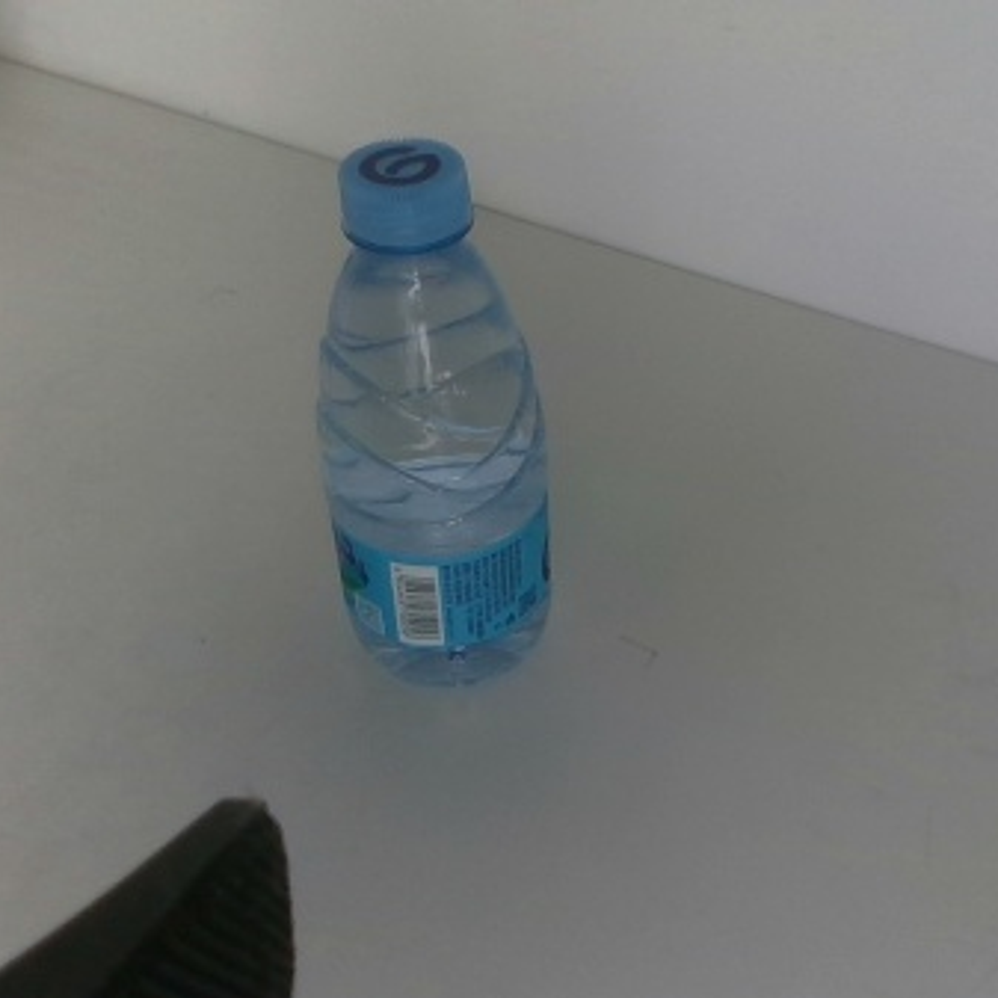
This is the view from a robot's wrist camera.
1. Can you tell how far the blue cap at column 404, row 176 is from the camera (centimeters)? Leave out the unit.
32.4
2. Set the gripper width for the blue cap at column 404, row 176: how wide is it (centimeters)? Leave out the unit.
3.1
